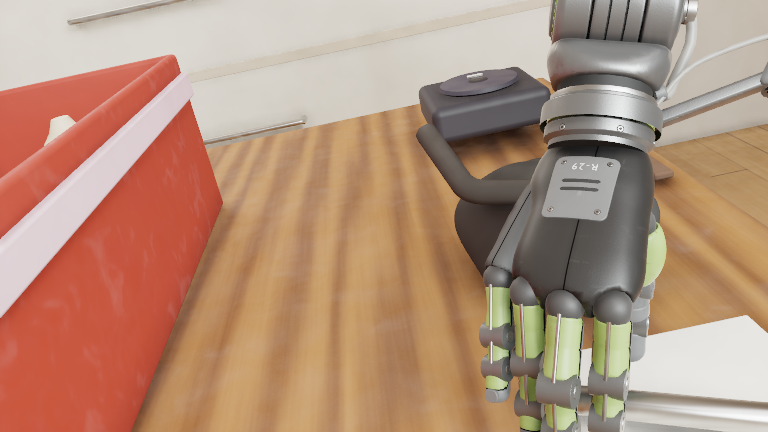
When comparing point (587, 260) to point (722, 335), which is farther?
point (722, 335)

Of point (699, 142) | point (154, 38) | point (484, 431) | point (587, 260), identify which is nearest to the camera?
point (587, 260)

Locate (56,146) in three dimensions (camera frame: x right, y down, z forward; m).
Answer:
(-0.232, -0.049, 0.462)

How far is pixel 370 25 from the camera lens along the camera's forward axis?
1.87 m

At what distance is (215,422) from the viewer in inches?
18.82

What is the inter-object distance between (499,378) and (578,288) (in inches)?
2.66

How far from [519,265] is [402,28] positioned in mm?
1636

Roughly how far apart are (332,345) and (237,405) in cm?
9.0

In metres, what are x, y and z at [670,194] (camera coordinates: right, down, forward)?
(0.292, -0.022, 0.664)

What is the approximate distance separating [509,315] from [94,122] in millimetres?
377

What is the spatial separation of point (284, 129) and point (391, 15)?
46.1 centimetres

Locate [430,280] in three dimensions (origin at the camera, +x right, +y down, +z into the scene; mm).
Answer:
(43, 60, 603)

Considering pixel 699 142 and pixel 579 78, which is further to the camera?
pixel 699 142

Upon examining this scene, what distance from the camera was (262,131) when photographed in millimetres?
1916

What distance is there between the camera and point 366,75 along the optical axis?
1.92 metres

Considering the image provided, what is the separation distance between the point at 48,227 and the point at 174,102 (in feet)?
1.17

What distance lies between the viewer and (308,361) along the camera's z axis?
52.4cm

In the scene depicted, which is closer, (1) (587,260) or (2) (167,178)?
(1) (587,260)

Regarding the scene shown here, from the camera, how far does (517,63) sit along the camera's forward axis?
194.3 cm

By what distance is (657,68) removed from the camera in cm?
34.9

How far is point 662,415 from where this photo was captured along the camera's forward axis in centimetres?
37.3

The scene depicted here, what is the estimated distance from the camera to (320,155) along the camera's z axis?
101.6cm

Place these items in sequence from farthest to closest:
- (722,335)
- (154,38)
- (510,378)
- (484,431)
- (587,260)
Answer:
(154,38) > (722,335) > (484,431) > (510,378) > (587,260)
